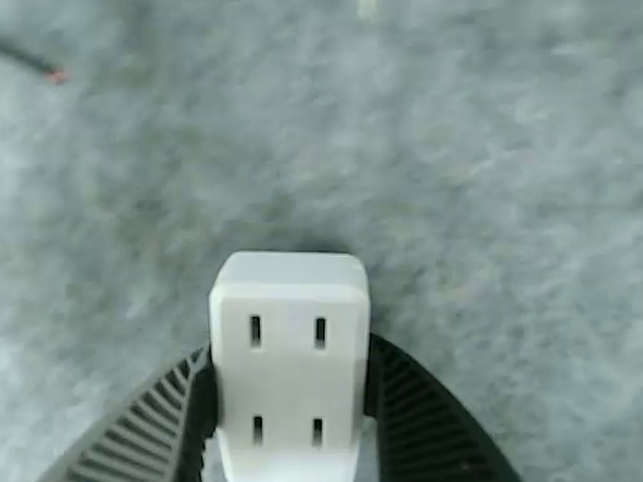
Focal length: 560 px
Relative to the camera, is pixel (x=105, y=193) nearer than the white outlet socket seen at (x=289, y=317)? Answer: no
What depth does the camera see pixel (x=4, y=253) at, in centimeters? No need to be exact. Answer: Pixel (x=4, y=253) sits about 14 centimeters away.
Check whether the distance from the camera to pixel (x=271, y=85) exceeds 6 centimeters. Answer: yes
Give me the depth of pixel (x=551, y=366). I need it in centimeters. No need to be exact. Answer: Around 14 centimeters.
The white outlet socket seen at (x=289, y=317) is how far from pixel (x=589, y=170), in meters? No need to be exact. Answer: Around 0.07 meters.
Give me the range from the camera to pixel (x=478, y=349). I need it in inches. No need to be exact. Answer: Maybe 5 inches.
